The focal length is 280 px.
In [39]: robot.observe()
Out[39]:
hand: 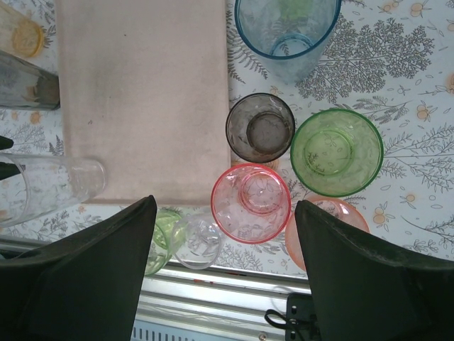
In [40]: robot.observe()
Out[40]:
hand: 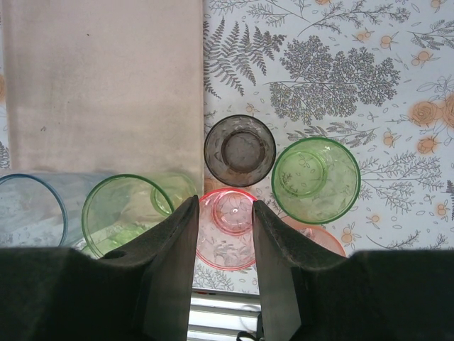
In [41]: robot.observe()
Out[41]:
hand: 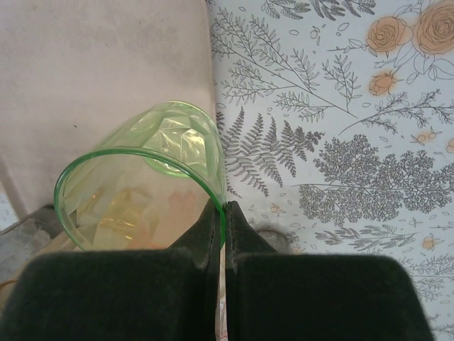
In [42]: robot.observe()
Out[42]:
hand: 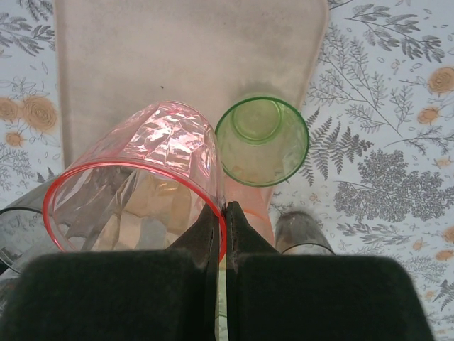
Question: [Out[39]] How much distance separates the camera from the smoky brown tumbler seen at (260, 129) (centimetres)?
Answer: Approx. 36.5 cm.

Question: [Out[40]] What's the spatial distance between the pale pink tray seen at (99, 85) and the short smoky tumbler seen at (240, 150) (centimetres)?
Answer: Approx. 20.6 cm.

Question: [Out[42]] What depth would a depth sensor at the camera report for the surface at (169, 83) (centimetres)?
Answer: Approx. 31.2 cm.

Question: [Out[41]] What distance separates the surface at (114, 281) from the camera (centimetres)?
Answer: Approx. 3.3 cm.

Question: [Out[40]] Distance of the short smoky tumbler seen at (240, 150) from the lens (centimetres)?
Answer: Approx. 35.7 cm.

